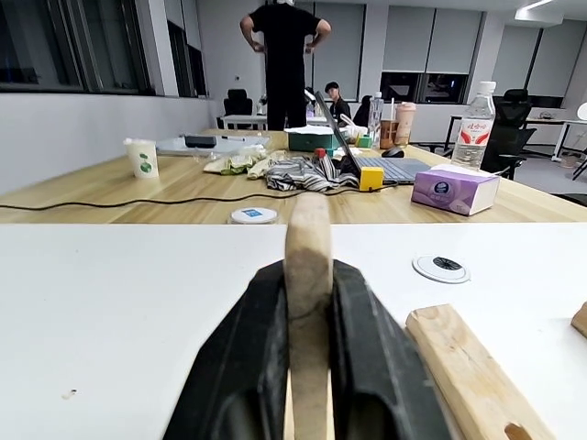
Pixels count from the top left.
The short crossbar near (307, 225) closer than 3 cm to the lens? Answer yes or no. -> no
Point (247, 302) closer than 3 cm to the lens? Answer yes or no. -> no
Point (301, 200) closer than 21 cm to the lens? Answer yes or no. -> yes
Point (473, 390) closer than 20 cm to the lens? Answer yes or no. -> yes
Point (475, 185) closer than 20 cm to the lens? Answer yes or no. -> no
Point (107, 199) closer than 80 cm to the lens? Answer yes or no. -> yes
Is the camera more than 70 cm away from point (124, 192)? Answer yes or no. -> no
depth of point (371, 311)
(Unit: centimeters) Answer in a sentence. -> The depth of point (371, 311) is 6.4 cm.
